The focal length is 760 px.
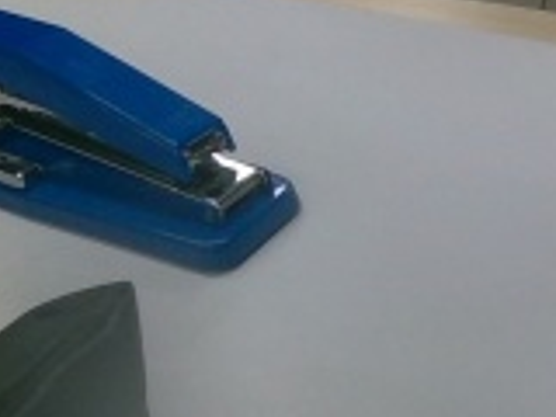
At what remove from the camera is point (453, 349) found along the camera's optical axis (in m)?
0.21

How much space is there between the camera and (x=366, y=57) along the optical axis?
38.4 cm

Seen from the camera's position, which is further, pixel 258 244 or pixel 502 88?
pixel 502 88

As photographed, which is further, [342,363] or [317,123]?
[317,123]

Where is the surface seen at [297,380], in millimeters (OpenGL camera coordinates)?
(6, -47, -208)

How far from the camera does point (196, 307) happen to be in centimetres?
23.9

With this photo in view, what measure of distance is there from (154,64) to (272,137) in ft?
0.34

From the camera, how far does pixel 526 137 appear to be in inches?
11.95

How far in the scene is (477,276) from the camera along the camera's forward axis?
233 mm

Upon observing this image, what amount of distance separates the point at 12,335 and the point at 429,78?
0.987 ft

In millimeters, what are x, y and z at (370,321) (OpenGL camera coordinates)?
(28, -34, -223)

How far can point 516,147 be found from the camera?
0.976 ft

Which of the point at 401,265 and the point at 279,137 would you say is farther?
the point at 279,137

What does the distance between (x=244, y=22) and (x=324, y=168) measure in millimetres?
167

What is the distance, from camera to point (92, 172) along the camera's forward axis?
282mm

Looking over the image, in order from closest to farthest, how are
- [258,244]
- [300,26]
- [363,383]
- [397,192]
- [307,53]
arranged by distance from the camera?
[363,383], [258,244], [397,192], [307,53], [300,26]

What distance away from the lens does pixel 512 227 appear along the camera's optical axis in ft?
0.83

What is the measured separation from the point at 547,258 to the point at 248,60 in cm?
20.7

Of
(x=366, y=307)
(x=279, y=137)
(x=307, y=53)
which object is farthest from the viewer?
(x=307, y=53)

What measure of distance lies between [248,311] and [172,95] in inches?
3.22

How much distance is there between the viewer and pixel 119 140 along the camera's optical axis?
26.6 cm

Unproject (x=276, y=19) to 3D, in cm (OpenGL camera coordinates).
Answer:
(0.1, 10.6, -44.0)

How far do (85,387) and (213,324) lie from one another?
0.15 metres
